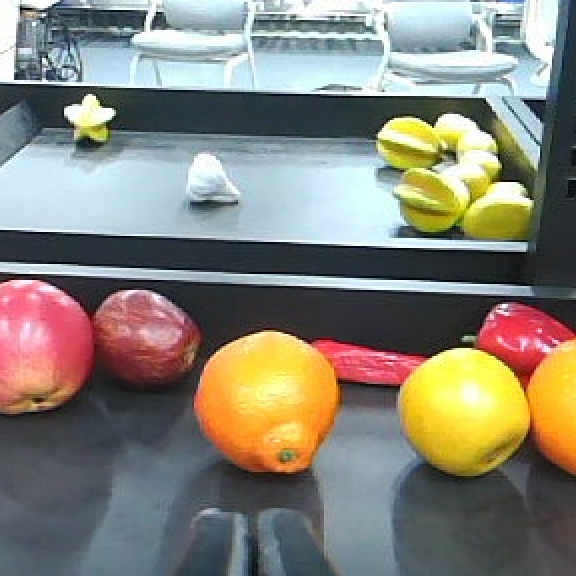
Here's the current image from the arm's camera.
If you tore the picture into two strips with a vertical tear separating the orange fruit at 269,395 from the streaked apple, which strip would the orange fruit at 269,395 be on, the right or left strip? right
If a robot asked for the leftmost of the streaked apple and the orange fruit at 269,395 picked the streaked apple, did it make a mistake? no
